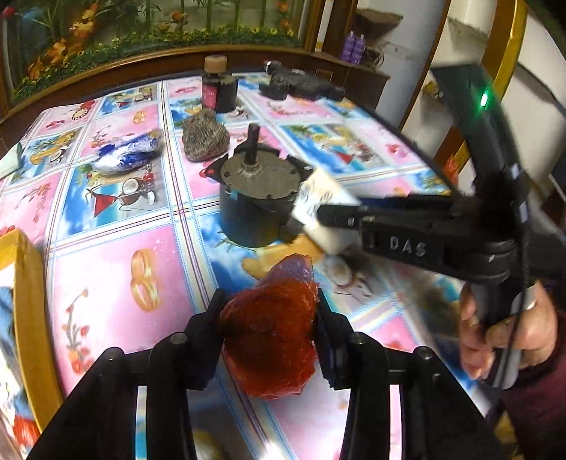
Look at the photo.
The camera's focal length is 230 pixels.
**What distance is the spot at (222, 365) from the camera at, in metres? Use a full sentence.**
The spot at (222, 365) has a depth from the camera of 0.125 metres.

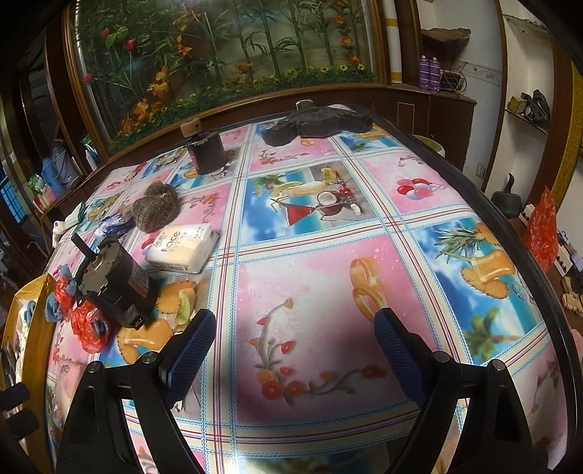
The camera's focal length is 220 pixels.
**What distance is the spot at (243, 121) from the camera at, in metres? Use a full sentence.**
The spot at (243, 121) has a depth from the camera of 0.529 metres.

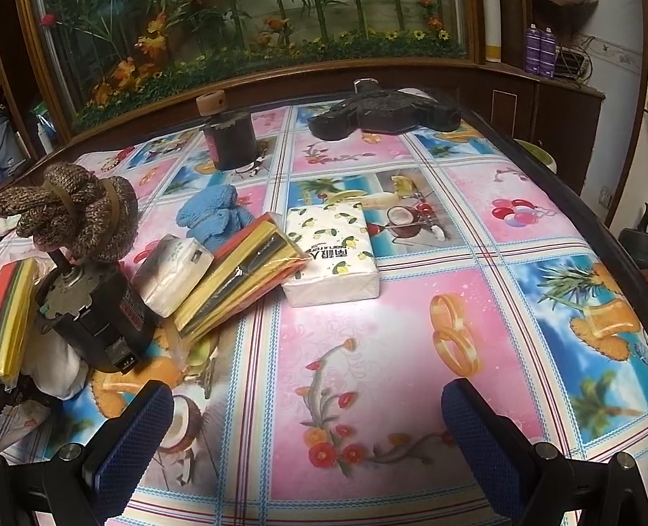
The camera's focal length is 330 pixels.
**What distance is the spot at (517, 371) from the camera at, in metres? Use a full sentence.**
The spot at (517, 371) has a depth from the camera of 0.139 metres.

